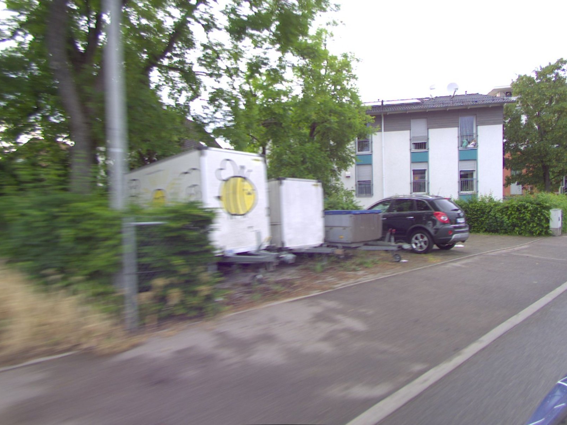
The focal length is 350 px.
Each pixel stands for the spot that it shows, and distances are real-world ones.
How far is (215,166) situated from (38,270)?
3143mm

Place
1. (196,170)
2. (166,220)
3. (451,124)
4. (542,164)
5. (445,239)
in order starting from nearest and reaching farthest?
(166,220) → (196,170) → (445,239) → (451,124) → (542,164)

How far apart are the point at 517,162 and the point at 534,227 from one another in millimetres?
12852

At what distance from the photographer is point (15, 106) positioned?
31.4ft

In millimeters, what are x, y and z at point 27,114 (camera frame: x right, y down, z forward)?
(-7320, -2709, 10099)

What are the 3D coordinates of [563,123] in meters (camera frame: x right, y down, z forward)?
(19.10, -5.82, 23.77)

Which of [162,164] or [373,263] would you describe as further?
[373,263]

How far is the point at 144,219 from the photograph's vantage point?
4.10m

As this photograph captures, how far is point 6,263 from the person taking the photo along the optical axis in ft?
14.5

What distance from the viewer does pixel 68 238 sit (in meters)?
4.10

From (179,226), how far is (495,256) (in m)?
8.93

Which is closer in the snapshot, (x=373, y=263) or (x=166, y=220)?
(x=166, y=220)

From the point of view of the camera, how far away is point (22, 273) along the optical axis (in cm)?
422

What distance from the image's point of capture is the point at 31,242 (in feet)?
13.7

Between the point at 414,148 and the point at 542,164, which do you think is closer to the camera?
the point at 414,148

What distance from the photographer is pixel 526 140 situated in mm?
25583

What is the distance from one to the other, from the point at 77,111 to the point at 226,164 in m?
4.12

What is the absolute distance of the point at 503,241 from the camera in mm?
13881

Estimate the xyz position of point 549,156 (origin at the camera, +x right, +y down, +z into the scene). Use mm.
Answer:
(18669, -3815, 24435)

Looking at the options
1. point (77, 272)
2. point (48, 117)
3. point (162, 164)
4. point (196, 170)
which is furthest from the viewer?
point (48, 117)

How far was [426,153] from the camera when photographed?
2342 centimetres

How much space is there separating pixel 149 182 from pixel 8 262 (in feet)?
10.8

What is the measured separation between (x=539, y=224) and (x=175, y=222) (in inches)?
713
